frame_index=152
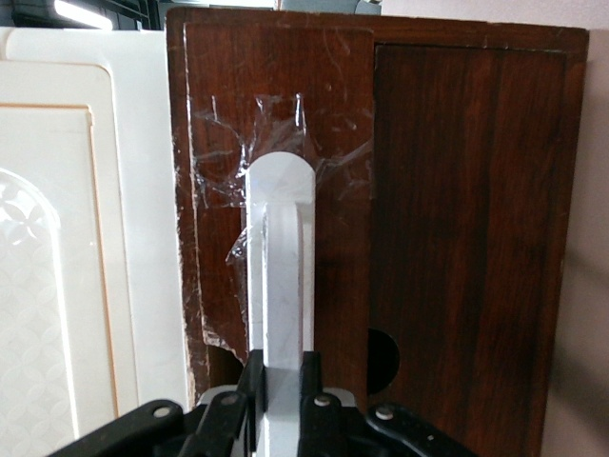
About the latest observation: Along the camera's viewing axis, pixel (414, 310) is 20.0 cm out.
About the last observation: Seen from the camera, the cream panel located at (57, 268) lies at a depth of 18.9 cm.
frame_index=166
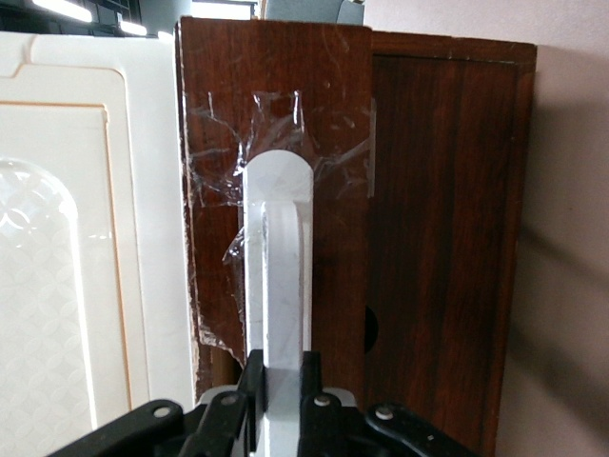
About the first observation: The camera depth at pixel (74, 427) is 20.5 cm.
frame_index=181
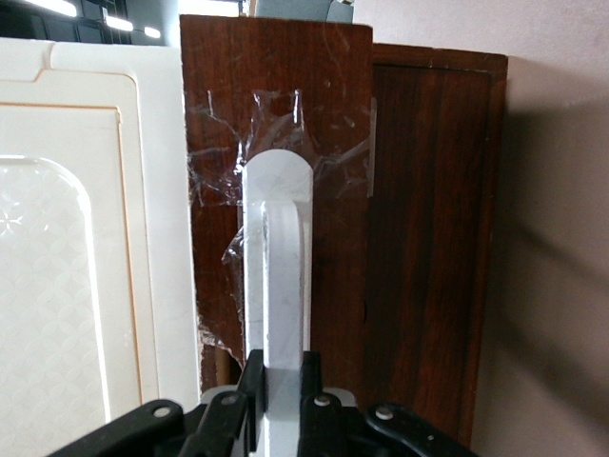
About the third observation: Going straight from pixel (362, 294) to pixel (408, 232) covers 9.2 cm.
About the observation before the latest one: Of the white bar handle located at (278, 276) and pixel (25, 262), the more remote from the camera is pixel (25, 262).
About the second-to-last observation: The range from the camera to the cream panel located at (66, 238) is 21.0 cm.
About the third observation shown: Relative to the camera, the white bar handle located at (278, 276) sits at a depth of 13.4 cm.
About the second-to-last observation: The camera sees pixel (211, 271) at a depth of 16.8 cm.
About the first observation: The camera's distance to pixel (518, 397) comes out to 21.8 cm.
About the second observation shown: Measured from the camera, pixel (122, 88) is 19.8 cm away.
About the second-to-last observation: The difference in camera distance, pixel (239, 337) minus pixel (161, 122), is -2.8 cm.
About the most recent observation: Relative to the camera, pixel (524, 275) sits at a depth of 23.6 cm.
